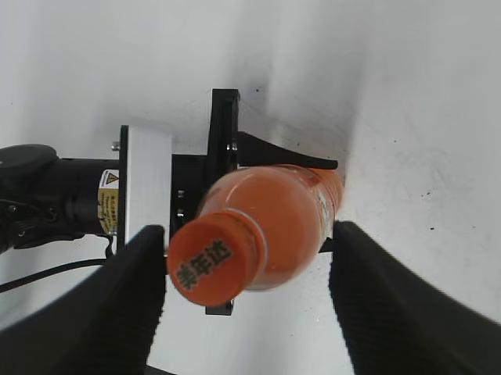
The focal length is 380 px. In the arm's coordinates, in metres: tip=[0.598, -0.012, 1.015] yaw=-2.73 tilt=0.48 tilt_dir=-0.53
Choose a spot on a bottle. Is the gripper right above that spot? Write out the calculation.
Bottle: at (263, 223)
Going straight down, the gripper lands at: (248, 253)
Gap right in the image ≈ -0.001 m
Gap up in the image ≈ 0.006 m
Image right, in the arm's axes = (cos(yaw), sin(yaw)) = (cos(-2.73), sin(-2.73)) = (-0.916, -0.400)
Image up, in the arm's axes = (-sin(yaw), cos(yaw)) = (0.400, -0.916)
Move = gap right * image right + gap up * image up = -0.001 * (-0.916, -0.400) + 0.006 * (0.400, -0.916) = (0.003, -0.005) m
Target = tip + move = (0.598, -0.012) + (0.003, -0.005) = (0.601, -0.017) m
Length of the move = sqrt(0.003^2 + (-0.005)^2) = 0.006 m
Lined up (within 0.02 m)? 0.006 < 0.02, so yes
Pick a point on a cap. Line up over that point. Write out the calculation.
Cap: at (216, 251)
Going straight down, the gripper lands at: (248, 253)
Gap right in the image ≈ -0.008 m
Gap up in the image ≈ 0.001 m
Image right, in the arm's axes = (cos(yaw), sin(yaw)) = (cos(-2.73), sin(-2.73)) = (-0.916, -0.400)
Image up, in the arm's axes = (-sin(yaw), cos(yaw)) = (0.400, -0.916)
Move = gap right * image right + gap up * image up = -0.008 * (-0.916, -0.400) + 0.001 * (0.400, -0.916) = (0.008, 0.002) m
Target = tip + move = (0.598, -0.012) + (0.008, 0.002) = (0.606, -0.010) m
Length of the move = sqrt(0.008^2 + 0.002^2) = 0.008 m
Lined up already (within 0.02 m)? 0.008 < 0.02, so yes
